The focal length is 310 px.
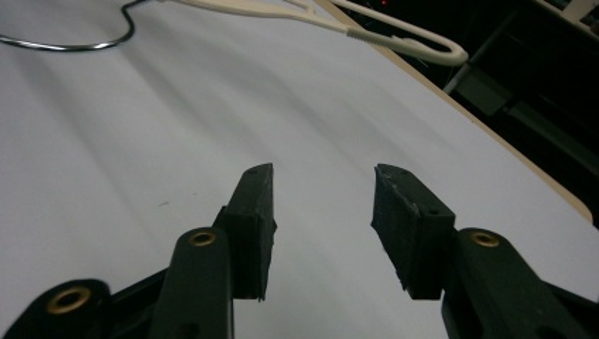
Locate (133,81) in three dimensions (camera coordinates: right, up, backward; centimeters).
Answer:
(-12.7, 6.9, -23.5)

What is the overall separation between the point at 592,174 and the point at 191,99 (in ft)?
4.291

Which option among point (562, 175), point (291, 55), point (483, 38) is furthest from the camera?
point (483, 38)

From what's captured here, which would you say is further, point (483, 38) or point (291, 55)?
point (483, 38)

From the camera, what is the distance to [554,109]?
0.963m

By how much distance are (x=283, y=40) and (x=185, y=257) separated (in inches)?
13.78

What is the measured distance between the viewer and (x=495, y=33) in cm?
124.4

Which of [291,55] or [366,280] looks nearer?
[366,280]

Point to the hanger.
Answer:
[394, 38]

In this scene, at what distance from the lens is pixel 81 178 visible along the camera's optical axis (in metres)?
0.172

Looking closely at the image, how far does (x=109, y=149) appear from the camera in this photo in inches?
7.46

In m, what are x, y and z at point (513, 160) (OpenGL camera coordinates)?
(0.269, 0.012, -0.381)

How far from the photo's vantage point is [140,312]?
6.3cm

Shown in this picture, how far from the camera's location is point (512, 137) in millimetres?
1016

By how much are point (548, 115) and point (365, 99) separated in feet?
3.201

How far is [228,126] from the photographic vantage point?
0.785ft

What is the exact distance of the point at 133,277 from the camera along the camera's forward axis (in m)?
0.149

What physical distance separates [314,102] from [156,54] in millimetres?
148
